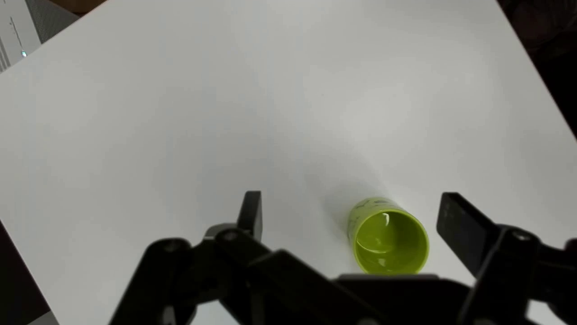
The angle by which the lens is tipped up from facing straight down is 7°.
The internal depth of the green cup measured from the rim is 7.8 centimetres.
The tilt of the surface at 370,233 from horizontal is 3°.
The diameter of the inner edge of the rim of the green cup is 8.0 centimetres.
